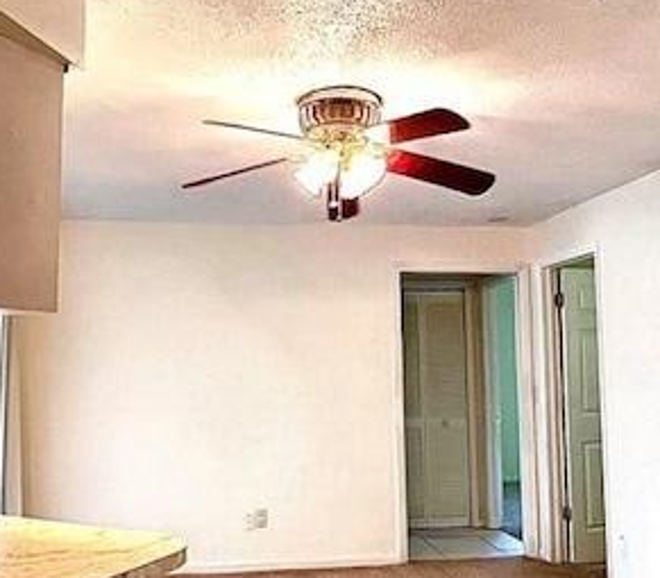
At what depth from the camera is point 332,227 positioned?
229 inches

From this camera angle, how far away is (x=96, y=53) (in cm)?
269

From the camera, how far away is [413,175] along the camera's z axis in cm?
306

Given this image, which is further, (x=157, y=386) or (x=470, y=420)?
(x=470, y=420)

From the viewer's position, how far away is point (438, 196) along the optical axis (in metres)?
4.87

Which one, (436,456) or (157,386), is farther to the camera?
(436,456)

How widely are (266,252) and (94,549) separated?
12.7 ft

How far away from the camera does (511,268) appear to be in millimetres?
5950

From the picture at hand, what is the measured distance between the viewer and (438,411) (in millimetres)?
7445

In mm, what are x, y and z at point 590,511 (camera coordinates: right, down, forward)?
(1734, 1474, 5703)

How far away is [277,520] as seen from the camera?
5580 mm

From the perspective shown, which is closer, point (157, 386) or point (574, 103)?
point (574, 103)

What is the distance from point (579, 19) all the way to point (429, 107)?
3.01 feet

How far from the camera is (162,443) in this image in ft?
18.2

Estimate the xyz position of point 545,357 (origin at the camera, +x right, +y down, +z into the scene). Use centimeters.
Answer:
(144, 45, 574)

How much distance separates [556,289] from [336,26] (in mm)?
3659

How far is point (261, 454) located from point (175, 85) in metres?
3.15

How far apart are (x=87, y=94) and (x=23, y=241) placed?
1237 mm

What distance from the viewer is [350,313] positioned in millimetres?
5760

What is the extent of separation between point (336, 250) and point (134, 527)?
214cm

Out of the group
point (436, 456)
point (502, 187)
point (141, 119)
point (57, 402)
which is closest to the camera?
point (141, 119)

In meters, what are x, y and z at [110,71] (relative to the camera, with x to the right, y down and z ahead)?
(-0.69, -0.69, 2.85)

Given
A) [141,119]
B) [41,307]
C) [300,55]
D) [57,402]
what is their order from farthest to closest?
[57,402] → [141,119] → [300,55] → [41,307]
